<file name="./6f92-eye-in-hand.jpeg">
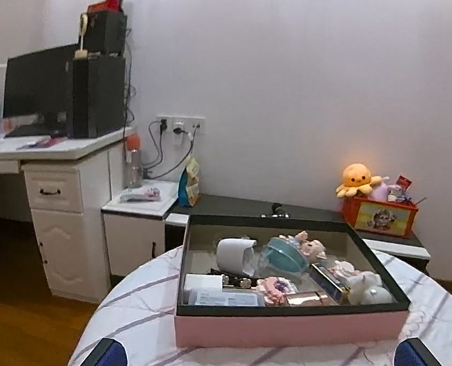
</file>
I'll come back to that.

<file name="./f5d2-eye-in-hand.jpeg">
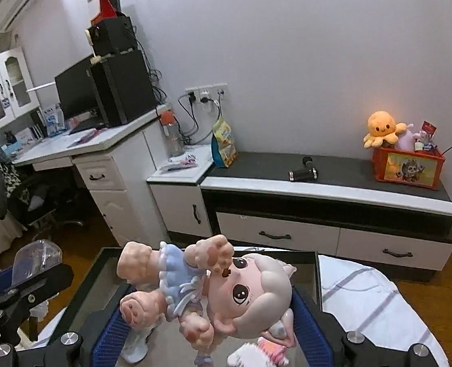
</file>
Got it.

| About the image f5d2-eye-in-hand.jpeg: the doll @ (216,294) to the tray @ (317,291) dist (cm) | 16.4 |
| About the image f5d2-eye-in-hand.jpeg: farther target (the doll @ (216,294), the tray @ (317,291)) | tray |
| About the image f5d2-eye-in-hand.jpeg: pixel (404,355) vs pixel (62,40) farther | pixel (62,40) |
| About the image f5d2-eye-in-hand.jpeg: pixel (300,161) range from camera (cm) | 118.9 |
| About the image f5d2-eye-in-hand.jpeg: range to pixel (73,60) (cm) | 142.4 |
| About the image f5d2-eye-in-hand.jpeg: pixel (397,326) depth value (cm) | 18.9 |
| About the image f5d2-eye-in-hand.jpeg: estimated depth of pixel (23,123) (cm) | 176.8 |
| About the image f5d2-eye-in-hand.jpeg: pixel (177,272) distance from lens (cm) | 8.9 |
